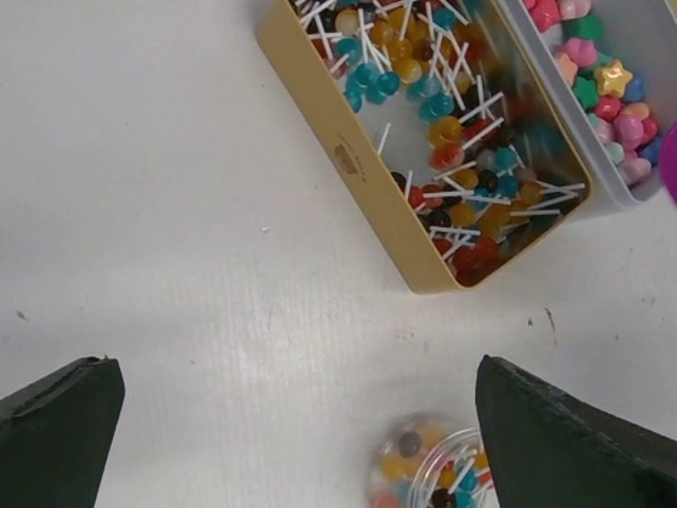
[request] Which is at less depth: the surface at (179,415) or the surface at (570,447)?
[A] the surface at (570,447)
[B] the surface at (179,415)
[reply] A
[request] How far back from the lens is the surface at (591,492)?
[A] 50 millimeters
[B] 90 millimeters
[C] 28 millimeters
[D] 162 millimeters
[reply] B
[request] Order the surface at (69,223) and the surface at (380,331) by distance to the camera: which is closest?
[A] the surface at (69,223)
[B] the surface at (380,331)
[reply] A
[request] The surface at (454,0) is how far from the camera?
[A] 198 millimeters
[B] 751 millimeters
[C] 1464 millimeters
[D] 385 millimeters
[reply] D
[request] How far back from the lens is the surface at (511,183)?
[A] 398 millimeters
[B] 251 millimeters
[reply] A
